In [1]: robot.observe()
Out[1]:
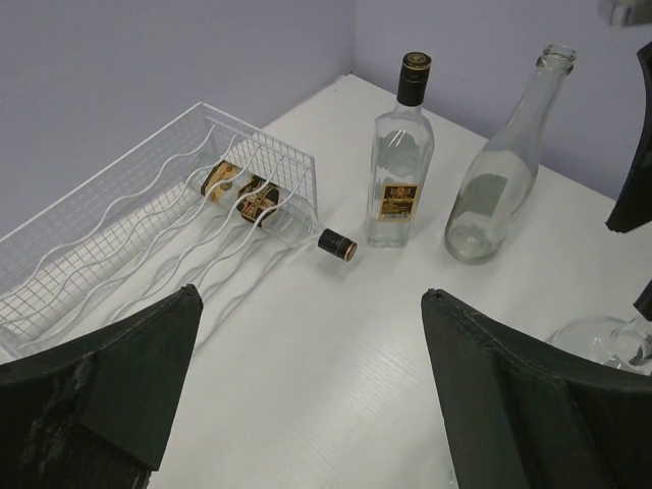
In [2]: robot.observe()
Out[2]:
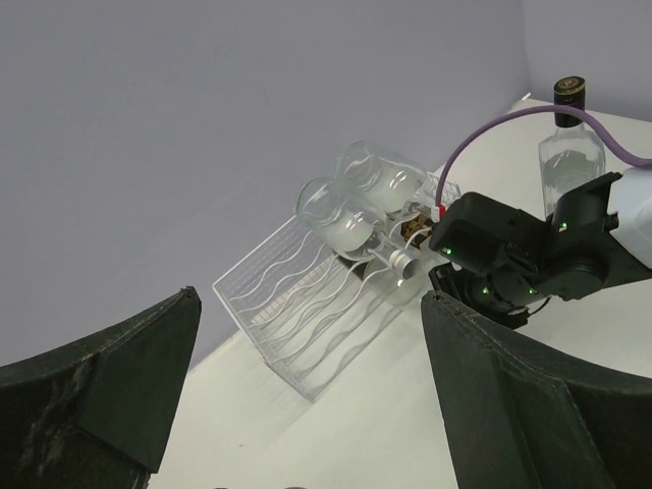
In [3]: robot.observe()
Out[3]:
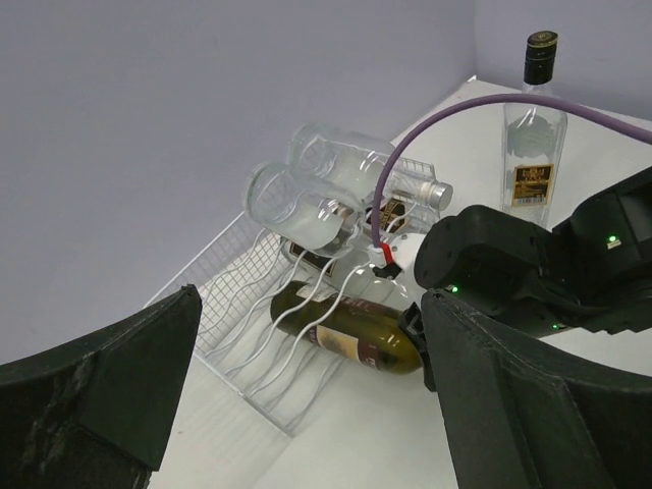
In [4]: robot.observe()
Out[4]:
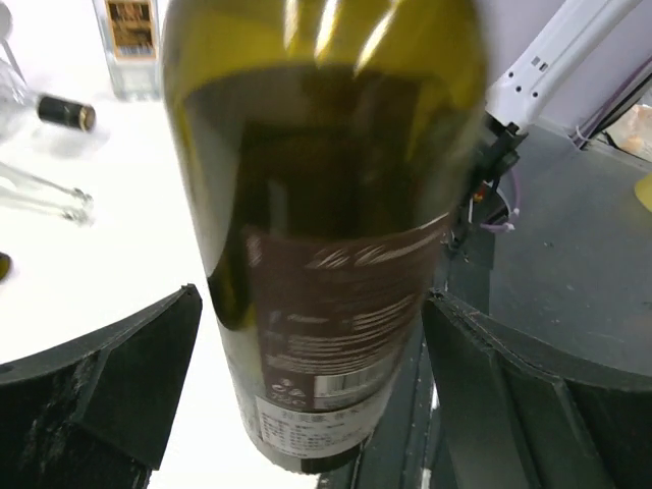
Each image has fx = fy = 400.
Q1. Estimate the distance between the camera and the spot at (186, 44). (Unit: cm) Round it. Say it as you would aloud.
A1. seven centimetres

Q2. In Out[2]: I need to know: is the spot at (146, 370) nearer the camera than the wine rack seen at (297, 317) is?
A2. yes

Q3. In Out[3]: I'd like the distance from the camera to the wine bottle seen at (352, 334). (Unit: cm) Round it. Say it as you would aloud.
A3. forty-seven centimetres

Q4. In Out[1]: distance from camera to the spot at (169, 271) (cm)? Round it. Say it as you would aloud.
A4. fifty-seven centimetres

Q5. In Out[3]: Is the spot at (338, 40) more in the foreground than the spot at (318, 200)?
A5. no

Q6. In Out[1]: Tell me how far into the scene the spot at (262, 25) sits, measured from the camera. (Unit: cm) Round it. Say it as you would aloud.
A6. sixty-five centimetres

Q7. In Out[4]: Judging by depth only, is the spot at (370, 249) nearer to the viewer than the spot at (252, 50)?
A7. no

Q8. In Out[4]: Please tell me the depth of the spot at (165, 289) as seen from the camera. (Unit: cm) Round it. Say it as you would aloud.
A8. forty centimetres

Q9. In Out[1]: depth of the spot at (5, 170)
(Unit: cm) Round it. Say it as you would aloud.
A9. forty-eight centimetres

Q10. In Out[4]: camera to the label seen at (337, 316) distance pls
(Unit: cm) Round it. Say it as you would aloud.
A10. ten centimetres

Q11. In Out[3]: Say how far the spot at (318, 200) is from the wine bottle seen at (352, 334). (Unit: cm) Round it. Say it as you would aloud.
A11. nineteen centimetres

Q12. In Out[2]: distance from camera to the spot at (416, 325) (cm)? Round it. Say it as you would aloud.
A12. sixty-two centimetres

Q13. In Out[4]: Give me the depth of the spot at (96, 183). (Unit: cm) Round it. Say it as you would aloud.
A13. forty-five centimetres

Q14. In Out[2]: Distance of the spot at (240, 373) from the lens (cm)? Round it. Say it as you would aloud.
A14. seventy-one centimetres

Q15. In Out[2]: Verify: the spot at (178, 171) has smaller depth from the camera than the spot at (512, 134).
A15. yes

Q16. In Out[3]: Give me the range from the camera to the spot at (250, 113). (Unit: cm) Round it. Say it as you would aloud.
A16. sixty-two centimetres

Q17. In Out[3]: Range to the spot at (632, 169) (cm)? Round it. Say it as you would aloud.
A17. sixty-one centimetres

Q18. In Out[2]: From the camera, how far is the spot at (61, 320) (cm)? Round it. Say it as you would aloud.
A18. sixty centimetres

